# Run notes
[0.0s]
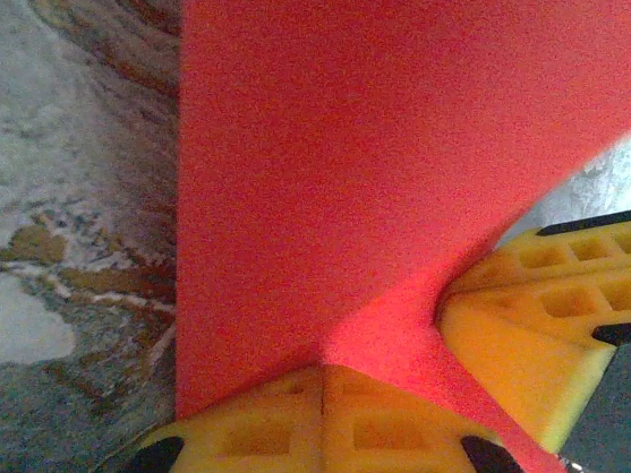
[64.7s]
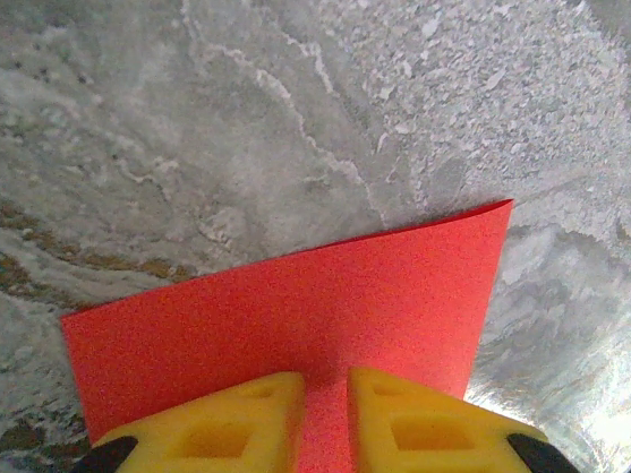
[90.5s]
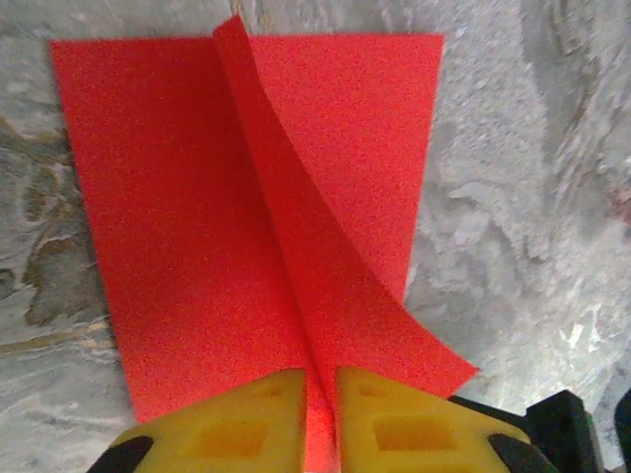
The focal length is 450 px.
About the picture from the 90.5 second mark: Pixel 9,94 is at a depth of 7.1 cm.
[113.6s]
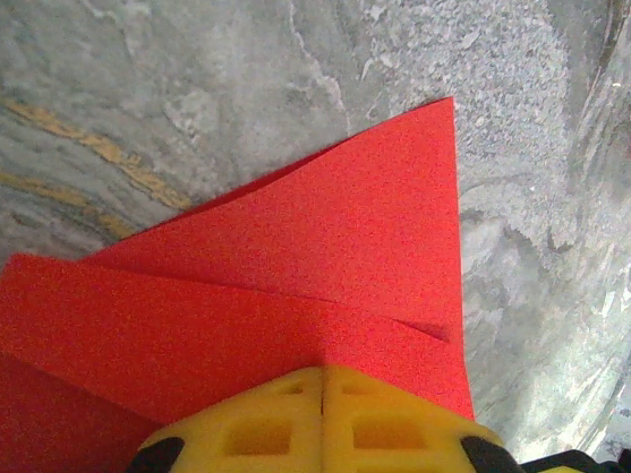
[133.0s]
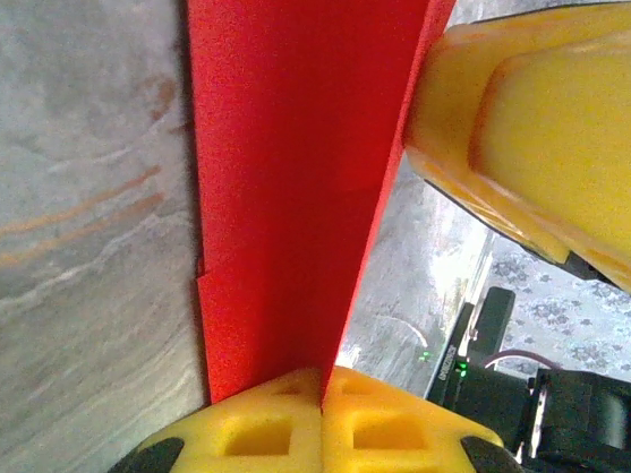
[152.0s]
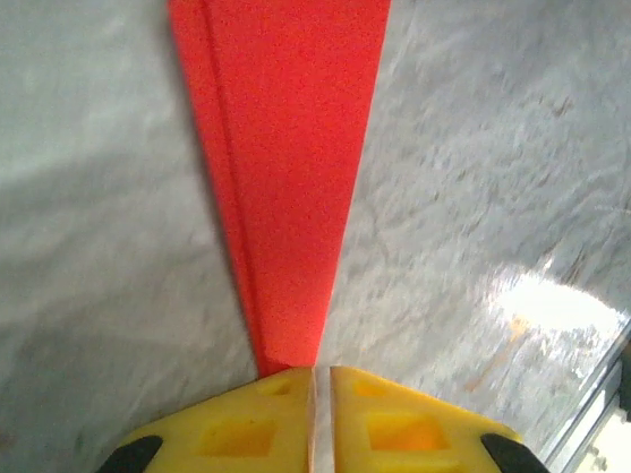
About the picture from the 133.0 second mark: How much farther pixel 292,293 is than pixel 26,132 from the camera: 3.1 cm.
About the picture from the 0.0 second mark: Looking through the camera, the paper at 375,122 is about 7.9 cm away.
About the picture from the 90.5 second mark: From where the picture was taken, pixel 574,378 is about 41.0 cm away.
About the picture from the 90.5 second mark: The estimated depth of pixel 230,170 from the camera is 9.7 cm.
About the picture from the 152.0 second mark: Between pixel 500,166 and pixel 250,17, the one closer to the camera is pixel 250,17.
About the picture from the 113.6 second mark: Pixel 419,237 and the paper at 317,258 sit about 2.9 cm from each other.
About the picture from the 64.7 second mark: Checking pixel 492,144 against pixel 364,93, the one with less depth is pixel 364,93.
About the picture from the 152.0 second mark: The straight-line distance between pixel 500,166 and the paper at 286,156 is 7.1 cm.
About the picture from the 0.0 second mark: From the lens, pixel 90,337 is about 5.6 cm away.
